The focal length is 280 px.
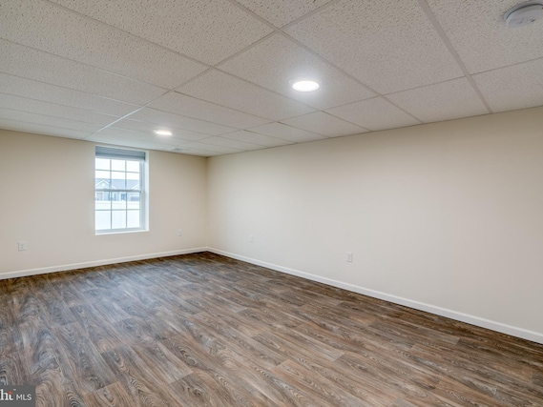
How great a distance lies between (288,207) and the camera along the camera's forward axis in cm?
483

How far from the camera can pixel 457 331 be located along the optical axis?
2.82 metres

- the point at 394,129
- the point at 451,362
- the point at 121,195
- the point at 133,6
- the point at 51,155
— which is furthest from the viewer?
the point at 121,195

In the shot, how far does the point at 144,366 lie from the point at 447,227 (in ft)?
10.6

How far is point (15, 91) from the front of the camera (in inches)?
97.5

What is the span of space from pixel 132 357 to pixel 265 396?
116cm

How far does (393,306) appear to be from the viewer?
11.3 ft

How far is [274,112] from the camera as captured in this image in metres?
2.97

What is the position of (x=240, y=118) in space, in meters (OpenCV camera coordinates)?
(-0.35, -0.96, 3.21)

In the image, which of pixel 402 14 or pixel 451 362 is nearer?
pixel 402 14

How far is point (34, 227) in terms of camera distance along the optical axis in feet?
14.5

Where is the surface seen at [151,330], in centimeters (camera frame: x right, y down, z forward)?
(-116, 123, 277)

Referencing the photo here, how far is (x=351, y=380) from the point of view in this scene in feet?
6.70

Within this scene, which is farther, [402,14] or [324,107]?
[324,107]

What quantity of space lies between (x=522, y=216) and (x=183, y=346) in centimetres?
336

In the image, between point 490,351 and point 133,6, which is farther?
point 490,351

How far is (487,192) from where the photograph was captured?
288 cm

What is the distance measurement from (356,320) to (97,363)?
240 centimetres

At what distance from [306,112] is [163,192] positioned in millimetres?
3954

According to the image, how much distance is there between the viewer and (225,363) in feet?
7.34

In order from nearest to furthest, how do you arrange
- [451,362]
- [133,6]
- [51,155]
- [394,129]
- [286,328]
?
[133,6], [451,362], [286,328], [394,129], [51,155]

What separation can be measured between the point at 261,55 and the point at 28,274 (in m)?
4.89

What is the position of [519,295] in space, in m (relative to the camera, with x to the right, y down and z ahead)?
(2.39, 0.88, 2.71)
